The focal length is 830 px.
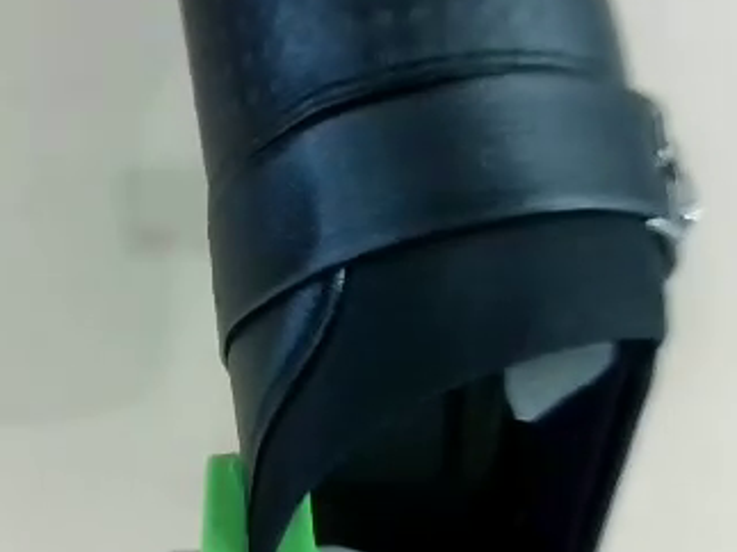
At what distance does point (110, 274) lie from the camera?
0.276 m

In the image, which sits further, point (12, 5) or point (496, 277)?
point (12, 5)

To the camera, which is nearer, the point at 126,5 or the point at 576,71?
the point at 576,71

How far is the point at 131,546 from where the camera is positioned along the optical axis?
1.058 ft

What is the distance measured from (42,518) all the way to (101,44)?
0.629ft

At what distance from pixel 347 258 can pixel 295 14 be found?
31 millimetres

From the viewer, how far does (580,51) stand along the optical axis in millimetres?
100

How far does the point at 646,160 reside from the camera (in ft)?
0.342

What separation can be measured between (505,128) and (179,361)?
220mm

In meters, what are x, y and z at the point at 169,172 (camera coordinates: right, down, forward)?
(-0.065, -0.034, 0.266)

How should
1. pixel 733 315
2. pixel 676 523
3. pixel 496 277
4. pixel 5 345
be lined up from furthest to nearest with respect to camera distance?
pixel 676 523, pixel 733 315, pixel 5 345, pixel 496 277

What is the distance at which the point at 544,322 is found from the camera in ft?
0.316

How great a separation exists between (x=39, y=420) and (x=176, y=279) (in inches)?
3.13

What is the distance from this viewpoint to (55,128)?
25.4 cm

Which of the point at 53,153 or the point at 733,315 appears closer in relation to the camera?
the point at 53,153

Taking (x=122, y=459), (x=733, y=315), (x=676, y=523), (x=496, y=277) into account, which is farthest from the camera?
(x=676, y=523)

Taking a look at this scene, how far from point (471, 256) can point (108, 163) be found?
0.640 feet

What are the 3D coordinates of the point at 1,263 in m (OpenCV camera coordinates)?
(-0.126, -0.004, 0.268)

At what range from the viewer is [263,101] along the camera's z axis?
103mm

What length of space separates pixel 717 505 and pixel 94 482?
0.286 m

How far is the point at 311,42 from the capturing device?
0.323ft

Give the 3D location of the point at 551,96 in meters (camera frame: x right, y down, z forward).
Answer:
(0.022, -0.021, 0.097)

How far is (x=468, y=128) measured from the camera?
95 millimetres
